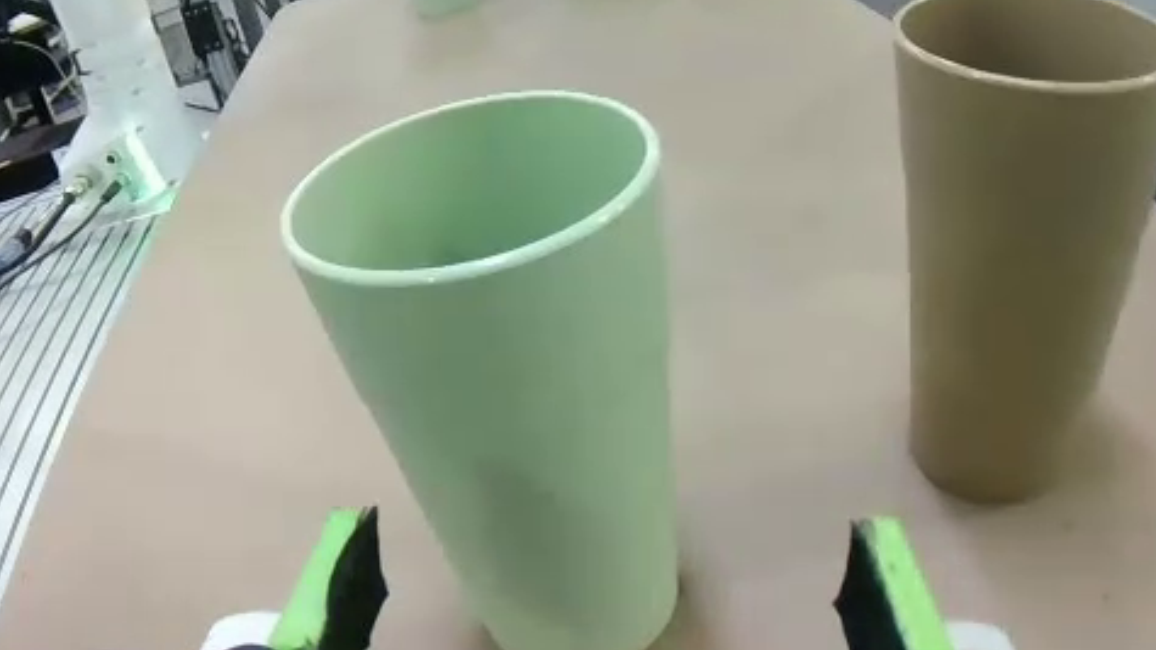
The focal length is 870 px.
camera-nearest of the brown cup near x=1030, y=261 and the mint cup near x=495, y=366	The mint cup.
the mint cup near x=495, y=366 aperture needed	2.9 inches.
